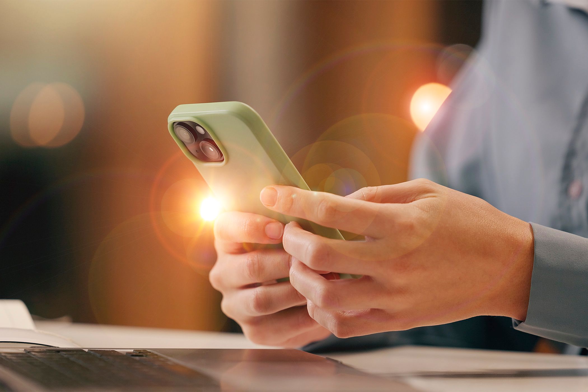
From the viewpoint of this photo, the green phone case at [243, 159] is 293 mm away.
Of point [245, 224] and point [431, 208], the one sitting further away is point [245, 224].
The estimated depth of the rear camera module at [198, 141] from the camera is 302 mm.
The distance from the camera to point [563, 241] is 311 mm.
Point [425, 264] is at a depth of 274 mm.
